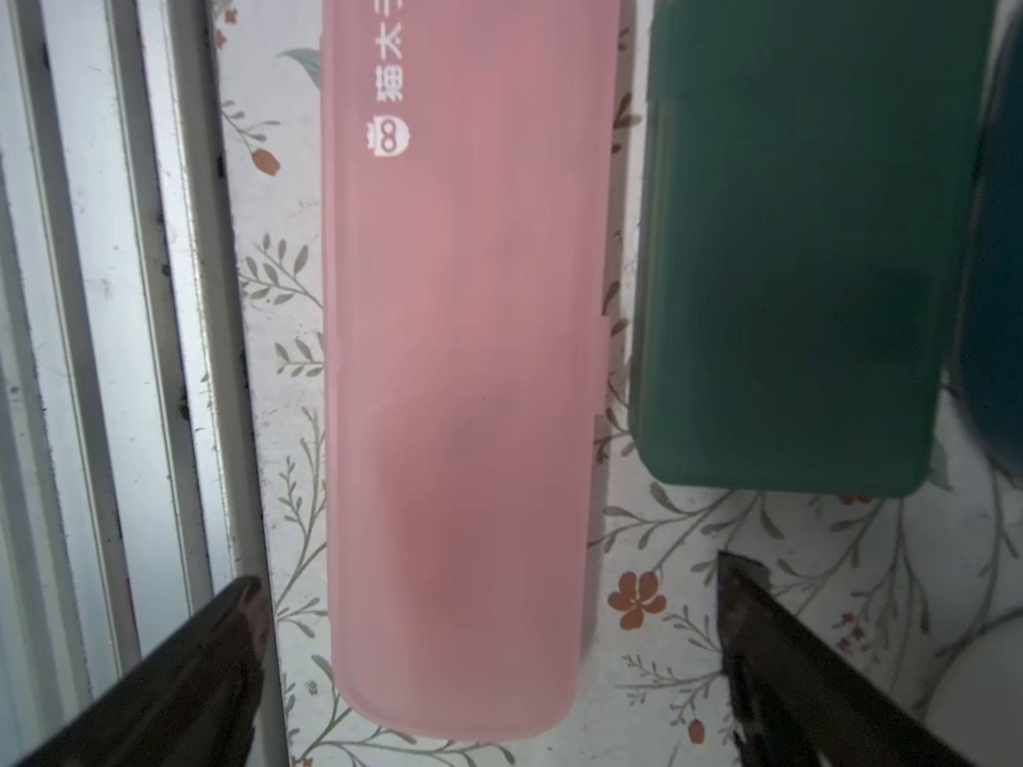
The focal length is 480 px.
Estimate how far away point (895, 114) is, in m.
0.107
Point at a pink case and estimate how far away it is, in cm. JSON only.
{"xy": [471, 1], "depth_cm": 11.7}
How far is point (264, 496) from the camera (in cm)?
15.7
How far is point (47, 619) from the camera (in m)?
0.165
